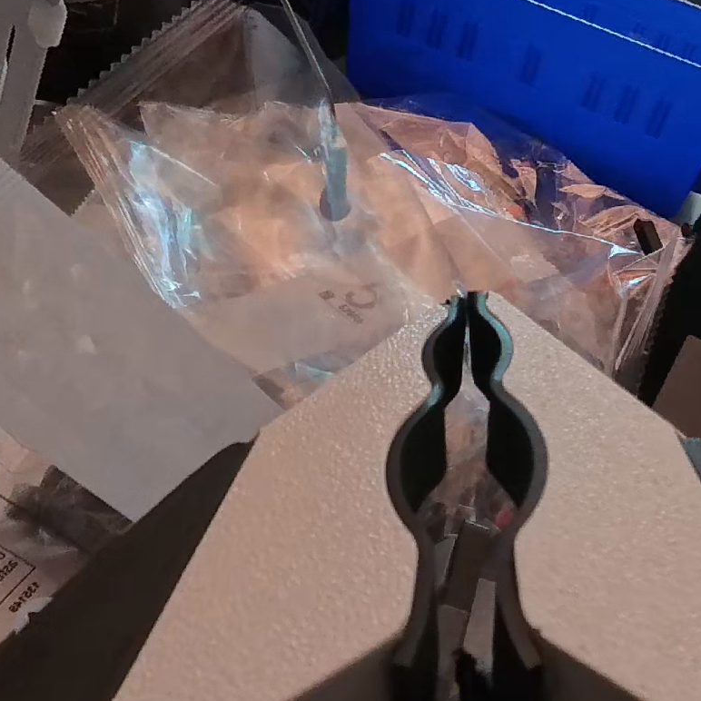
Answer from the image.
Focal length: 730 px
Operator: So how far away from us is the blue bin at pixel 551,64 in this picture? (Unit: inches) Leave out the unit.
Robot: 18.8
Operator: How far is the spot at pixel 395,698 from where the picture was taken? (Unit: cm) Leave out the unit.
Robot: 7.1
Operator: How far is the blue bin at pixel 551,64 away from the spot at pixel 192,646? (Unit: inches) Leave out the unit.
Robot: 19.1
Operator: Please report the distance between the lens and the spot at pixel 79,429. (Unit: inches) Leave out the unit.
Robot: 5.7
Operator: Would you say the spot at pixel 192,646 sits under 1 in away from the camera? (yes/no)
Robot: no
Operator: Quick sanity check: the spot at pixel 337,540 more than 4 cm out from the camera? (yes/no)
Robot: yes
